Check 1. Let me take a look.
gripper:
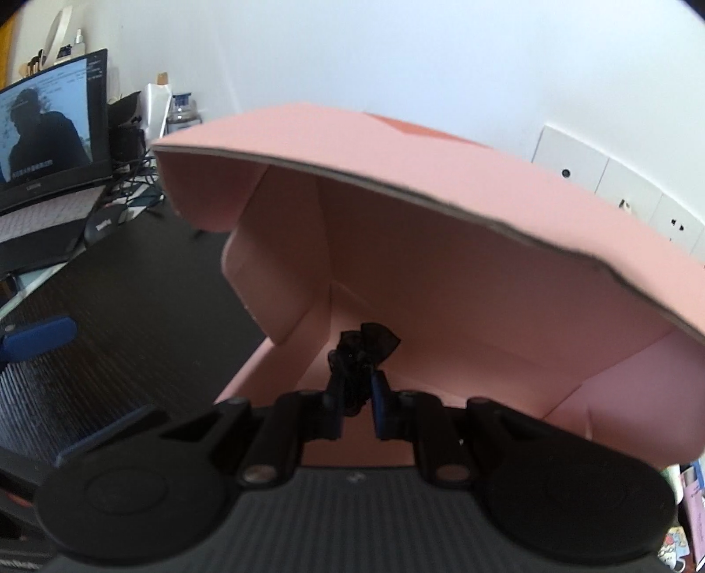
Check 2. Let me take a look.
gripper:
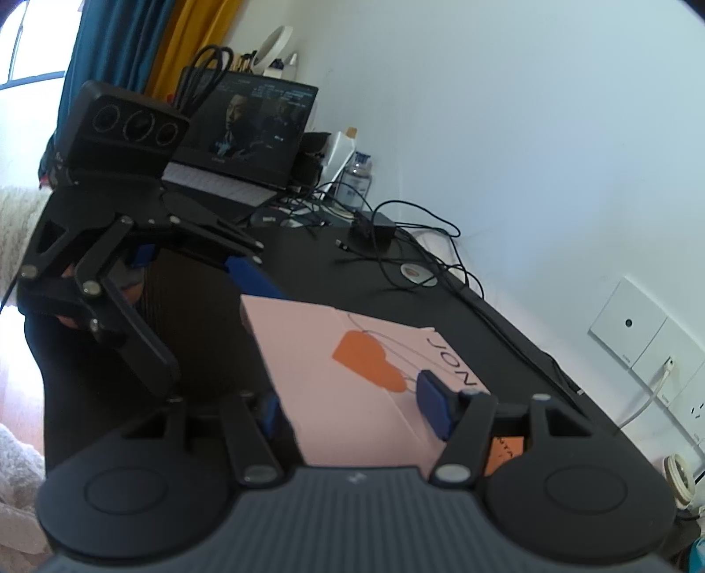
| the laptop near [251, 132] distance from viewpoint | 615 millimeters. |
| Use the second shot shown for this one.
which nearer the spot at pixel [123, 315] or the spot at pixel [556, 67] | The spot at pixel [123, 315]. |
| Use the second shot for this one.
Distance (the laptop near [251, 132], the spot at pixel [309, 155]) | 146 millimeters. |
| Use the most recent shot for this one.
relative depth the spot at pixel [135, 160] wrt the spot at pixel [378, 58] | -485 millimeters. |
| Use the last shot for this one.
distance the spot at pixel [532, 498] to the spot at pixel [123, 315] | 129 millimeters. |
